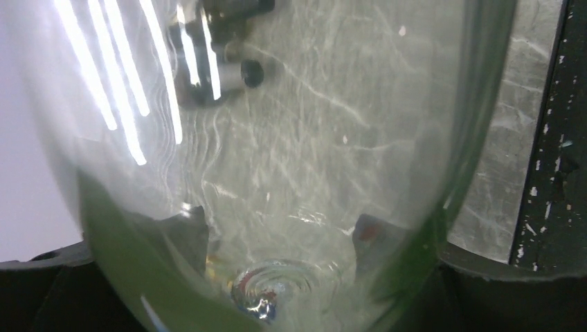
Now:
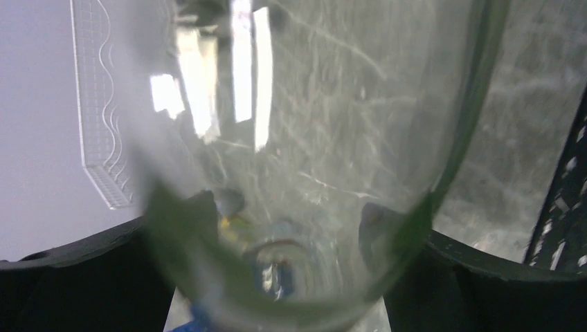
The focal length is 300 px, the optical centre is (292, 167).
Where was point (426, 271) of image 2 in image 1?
on the gripper
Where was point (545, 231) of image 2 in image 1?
[518, 255]
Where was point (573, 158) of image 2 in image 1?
[534, 187]
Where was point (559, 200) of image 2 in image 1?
[527, 225]
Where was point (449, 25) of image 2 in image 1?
[421, 77]
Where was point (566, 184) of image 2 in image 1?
[532, 210]
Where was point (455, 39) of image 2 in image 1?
[426, 89]
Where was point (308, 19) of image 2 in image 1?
[296, 72]
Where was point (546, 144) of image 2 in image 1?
[511, 176]
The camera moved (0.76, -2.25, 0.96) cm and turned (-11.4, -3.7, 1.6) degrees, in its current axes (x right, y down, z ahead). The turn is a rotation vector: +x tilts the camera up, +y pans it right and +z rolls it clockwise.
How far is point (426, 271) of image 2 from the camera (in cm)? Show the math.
Match in image 1: it moves with the camera, so can't triangulate
Depth by eye ≈ 8.9 cm
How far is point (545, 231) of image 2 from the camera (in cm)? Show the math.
Match in image 1: (518, 255)
Lens distortion: small
With the camera's turn undone = (518, 255) rotated by (11.4, 3.7, -1.6) degrees = (542, 189)
Shift in y = 189 - 231 = -42 px
Pixels from centre = 189 - 167 = 22 px
Depth = (focal length * move down - pixels from centre * move ahead) / shift = (300 * (-2.25) - 22 * 0.96) / (-42) = (-675 - 21.12) / (-42) = -696.12 / (-42) = 16.6 cm
